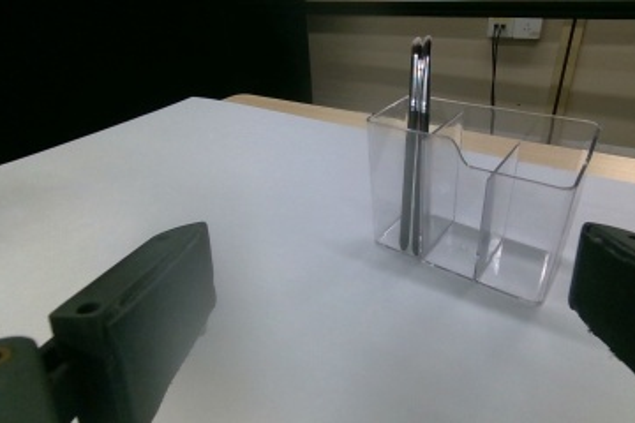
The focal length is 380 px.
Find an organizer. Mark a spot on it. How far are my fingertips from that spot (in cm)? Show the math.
Where the fingertips would meet: pixel (387, 232), depth: about 11.2 cm
Organizer: pixel (505, 157), depth: about 23.5 cm
Forward = object depth - fingertip depth = 23.5 - 11.2 = 12.3 cm
Right of the fingertips: about 8.2 cm
Down from the fingertips: about -3.9 cm
Total distance = sqrt(forward^2 + right^2 + down^2) = sqrt(12.3^2 + 8.2^2 + (-3.9)^2) = 15.3 cm
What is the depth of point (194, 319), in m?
0.083
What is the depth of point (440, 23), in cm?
138.8
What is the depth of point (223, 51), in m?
1.084
